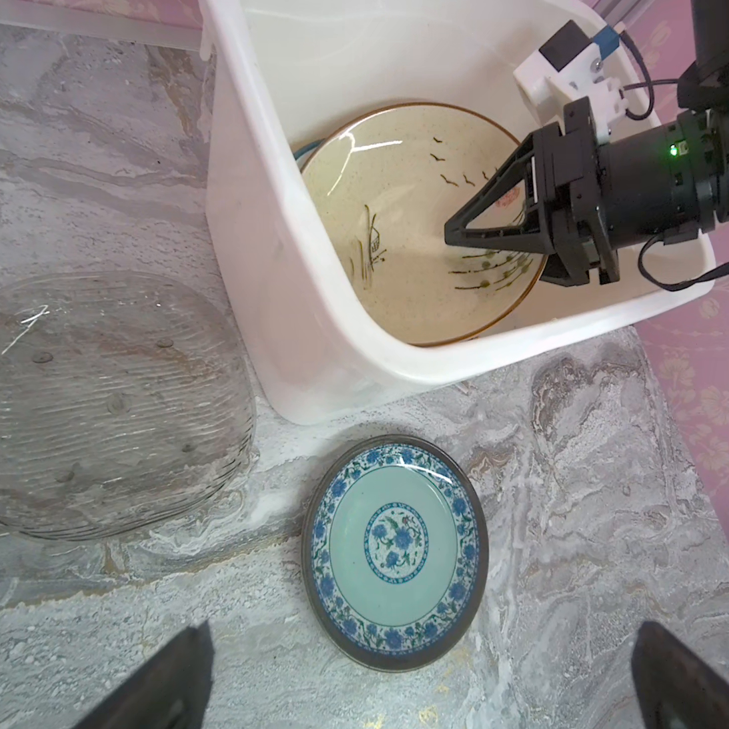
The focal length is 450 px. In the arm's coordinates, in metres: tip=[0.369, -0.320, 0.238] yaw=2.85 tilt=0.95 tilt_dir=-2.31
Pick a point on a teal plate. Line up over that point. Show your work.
Teal plate: at (394, 533)
Where the gripper would land: (227, 599)
Offset right in the image ~ 0.113 m
Offset up in the image ~ 0.039 m
Image right, in the arm's axes = (cos(yaw), sin(yaw)) = (cos(2.85), sin(2.85)) = (-0.958, 0.287)
Image up, in the arm's axes = (-sin(yaw), cos(yaw)) = (-0.287, -0.958)
Move = offset right * image right + offset up * image up = 0.113 * (-0.958, 0.287) + 0.039 * (-0.287, -0.958) = (-0.119, -0.005) m
Target = tip + move = (0.369, -0.320) + (-0.119, -0.005) = (0.250, -0.325) m
Length of the move = sqrt((-0.119)**2 + (-0.005)**2) = 0.119 m
Lined up to begin with (within 0.02 m)? 0.119 >= 0.02, so no
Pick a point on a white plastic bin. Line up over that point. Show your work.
White plastic bin: at (318, 60)
Where the gripper would land: (227, 599)
Offset right in the image ~ -0.005 m, after correcting for the viewing angle (in raw pixels, the point is right of the landing spot)
Offset up in the image ~ 0.301 m
Image right, in the arm's axes = (cos(yaw), sin(yaw)) = (cos(2.85), sin(2.85)) = (-0.958, 0.287)
Image up, in the arm's axes = (-sin(yaw), cos(yaw)) = (-0.287, -0.958)
Move = offset right * image right + offset up * image up = -0.005 * (-0.958, 0.287) + 0.301 * (-0.287, -0.958) = (-0.082, -0.290) m
Target = tip + move = (0.369, -0.320) + (-0.082, -0.290) = (0.287, -0.610) m
Length of the move = sqrt((-0.082)**2 + (-0.290)**2) = 0.301 m
Lined up to begin with (within 0.02 m)? 0.301 >= 0.02, so no
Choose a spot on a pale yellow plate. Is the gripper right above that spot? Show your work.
Pale yellow plate: at (403, 166)
Where the gripper would land: (227, 599)
Offset right in the image ~ 0.070 m
Offset up in the image ~ 0.278 m
Image right, in the arm's axes = (cos(yaw), sin(yaw)) = (cos(2.85), sin(2.85)) = (-0.958, 0.287)
Image up, in the arm's axes = (-sin(yaw), cos(yaw)) = (-0.287, -0.958)
Move = offset right * image right + offset up * image up = 0.070 * (-0.958, 0.287) + 0.278 * (-0.287, -0.958) = (-0.147, -0.246) m
Target = tip + move = (0.369, -0.320) + (-0.147, -0.246) = (0.222, -0.566) m
Length of the move = sqrt((-0.147)**2 + (-0.246)**2) = 0.287 m
Lined up (within 0.02 m)? 0.287 >= 0.02, so no
